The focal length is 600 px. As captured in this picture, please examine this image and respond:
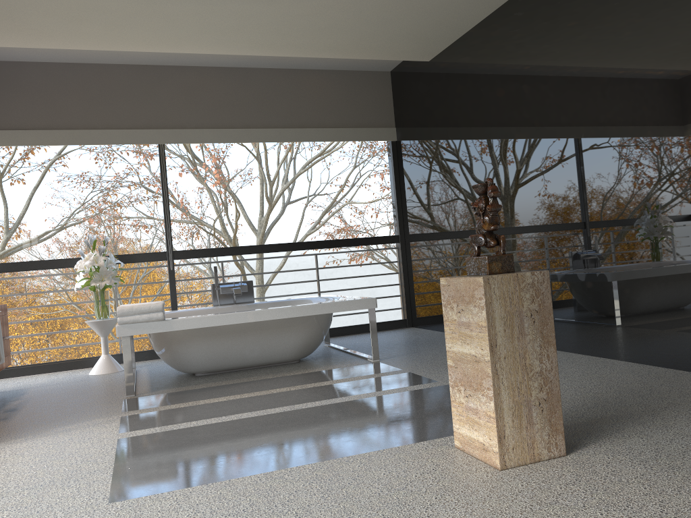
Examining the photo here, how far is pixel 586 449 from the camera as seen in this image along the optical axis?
2.29 meters

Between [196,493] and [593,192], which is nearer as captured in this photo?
[196,493]

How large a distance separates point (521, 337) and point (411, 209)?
4622 millimetres

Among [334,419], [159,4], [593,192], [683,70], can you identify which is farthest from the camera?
[159,4]

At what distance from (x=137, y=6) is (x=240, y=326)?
247 cm

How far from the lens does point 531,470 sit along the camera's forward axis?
83.5 inches

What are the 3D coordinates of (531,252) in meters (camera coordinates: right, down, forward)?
(1.47, 0.00, 4.75)

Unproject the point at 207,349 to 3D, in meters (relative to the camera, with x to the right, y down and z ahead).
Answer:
(-1.06, 0.74, 4.61)

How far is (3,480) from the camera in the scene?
8.28 feet

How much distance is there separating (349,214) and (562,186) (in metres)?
4.69

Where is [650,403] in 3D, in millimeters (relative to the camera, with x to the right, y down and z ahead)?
(1457, 718, 2862)

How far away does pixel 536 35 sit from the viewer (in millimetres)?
4489

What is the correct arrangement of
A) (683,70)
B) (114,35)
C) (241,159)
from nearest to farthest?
(683,70), (114,35), (241,159)

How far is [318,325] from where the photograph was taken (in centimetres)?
490

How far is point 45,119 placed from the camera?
578 cm

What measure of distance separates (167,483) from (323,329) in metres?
2.73

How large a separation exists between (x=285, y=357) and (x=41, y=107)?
3440 mm

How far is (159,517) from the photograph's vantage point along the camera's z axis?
6.51 feet

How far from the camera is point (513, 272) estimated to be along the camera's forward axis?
90.8 inches

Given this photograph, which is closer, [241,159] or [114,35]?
[114,35]

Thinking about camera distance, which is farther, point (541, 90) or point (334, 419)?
point (541, 90)

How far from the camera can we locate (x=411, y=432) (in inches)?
107

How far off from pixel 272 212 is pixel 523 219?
420 cm
